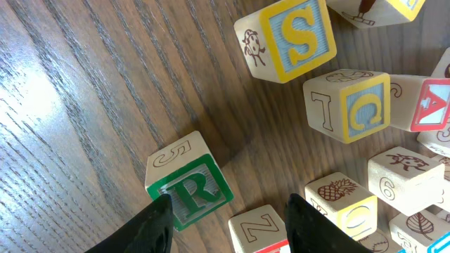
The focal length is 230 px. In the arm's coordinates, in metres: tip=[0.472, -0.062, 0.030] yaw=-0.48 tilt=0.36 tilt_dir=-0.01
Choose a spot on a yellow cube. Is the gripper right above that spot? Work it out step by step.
Yellow cube: at (347, 98)
Going straight down, the gripper lands at: (219, 198)
Gap right in the image ~ 0.062 m
Gap up in the image ~ 0.043 m
Image right, in the arm's axes = (cos(yaw), sin(yaw)) = (cos(-0.48), sin(-0.48)) = (0.887, -0.462)
Image up, in the arm's axes = (-sin(yaw), cos(yaw)) = (0.462, 0.887)
Move = gap right * image right + gap up * image up = 0.062 * (0.887, -0.462) + 0.043 * (0.462, 0.887) = (0.075, 0.009) m
New position = tip + move = (0.472, -0.062) + (0.075, 0.009) = (0.547, -0.053) m
Length of the move = sqrt(0.075**2 + 0.009**2) = 0.076 m
Lined up (within 0.02 m)? 0.076 >= 0.02, so no
